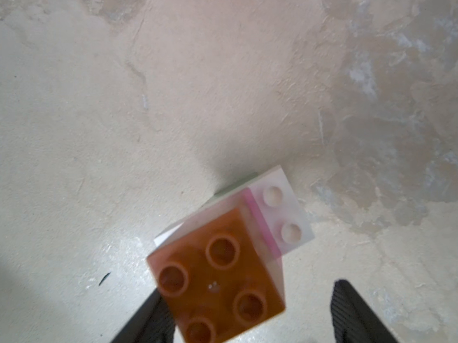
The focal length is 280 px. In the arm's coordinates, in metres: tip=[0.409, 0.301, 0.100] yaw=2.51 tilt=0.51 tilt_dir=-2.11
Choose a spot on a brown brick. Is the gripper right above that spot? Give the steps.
Brown brick: pixel (220, 293)
Going straight down, the gripper lands at: (255, 301)
Gap right in the picture: about -0.010 m
Gap up in the picture: about 0.008 m
Picture right, in the arm's axes = (cos(yaw), sin(yaw)) = (cos(2.51), sin(2.51)) = (-0.807, 0.590)
Picture up, in the arm's axes = (-sin(yaw), cos(yaw)) = (-0.590, -0.807)
Move = gap right * picture right + gap up * picture up = -0.010 * (-0.807, 0.590) + 0.008 * (-0.590, -0.807) = (0.003, -0.012) m
Target = tip + move = (0.409, 0.301) + (0.003, -0.012) = (0.412, 0.289) m
Distance to move = sqrt(0.003^2 + (-0.012)^2) = 0.012 m
Lined up (within 0.02 m)? 0.012 < 0.02, so yes
